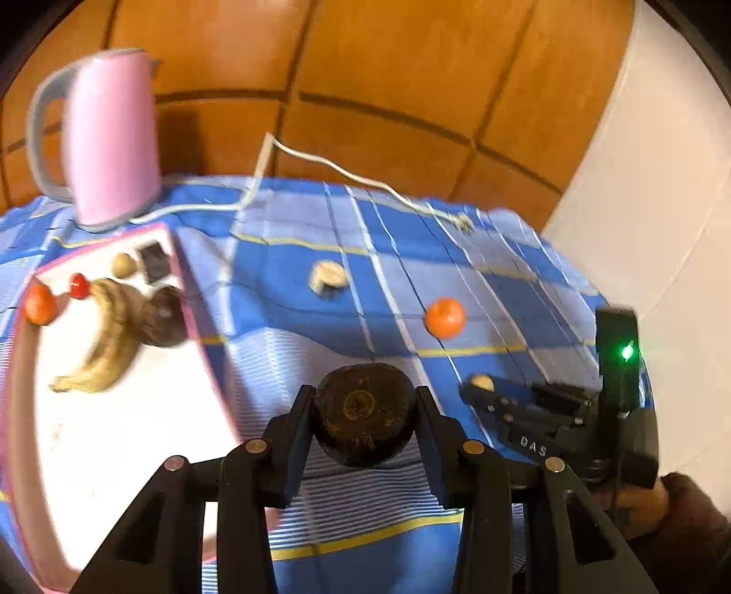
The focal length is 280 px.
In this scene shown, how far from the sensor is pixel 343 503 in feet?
0.47

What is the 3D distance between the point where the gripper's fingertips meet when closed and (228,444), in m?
0.09

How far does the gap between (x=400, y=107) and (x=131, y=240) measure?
0.48m

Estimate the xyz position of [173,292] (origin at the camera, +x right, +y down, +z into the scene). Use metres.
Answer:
(-0.136, -0.019, 0.168)

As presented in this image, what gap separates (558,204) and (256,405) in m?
0.92

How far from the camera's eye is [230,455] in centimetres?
6.7

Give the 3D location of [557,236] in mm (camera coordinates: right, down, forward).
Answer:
(594, -249, 685)

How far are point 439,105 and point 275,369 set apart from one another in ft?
1.77

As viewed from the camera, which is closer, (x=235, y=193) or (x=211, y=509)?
(x=211, y=509)

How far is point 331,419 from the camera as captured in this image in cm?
9.7

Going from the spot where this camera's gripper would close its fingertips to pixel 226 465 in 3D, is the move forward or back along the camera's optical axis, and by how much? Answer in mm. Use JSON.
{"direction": "back", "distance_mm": 68}

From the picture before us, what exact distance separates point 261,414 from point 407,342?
5.83 inches

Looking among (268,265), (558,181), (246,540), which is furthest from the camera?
(558,181)

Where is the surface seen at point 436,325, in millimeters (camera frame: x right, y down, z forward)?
(70, 7, 264)

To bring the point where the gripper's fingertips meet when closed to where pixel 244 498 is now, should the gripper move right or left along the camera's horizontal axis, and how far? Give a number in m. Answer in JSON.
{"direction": "left", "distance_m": 0.028}

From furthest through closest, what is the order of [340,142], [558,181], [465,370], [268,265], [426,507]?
[558,181]
[340,142]
[268,265]
[465,370]
[426,507]

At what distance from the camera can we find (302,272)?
0.29 m

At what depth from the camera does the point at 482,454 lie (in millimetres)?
69

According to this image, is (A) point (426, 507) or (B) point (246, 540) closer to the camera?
(B) point (246, 540)

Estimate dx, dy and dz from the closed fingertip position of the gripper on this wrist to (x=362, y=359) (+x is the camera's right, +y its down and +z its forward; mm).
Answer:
(0, -1, 102)

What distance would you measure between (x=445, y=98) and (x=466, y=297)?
0.40 metres

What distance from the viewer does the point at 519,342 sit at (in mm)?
315

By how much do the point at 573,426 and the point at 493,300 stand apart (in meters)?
0.25

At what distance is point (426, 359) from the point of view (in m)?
0.25

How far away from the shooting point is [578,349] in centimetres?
35.3

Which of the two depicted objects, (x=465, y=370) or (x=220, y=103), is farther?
(x=220, y=103)

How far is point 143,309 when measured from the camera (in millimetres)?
164
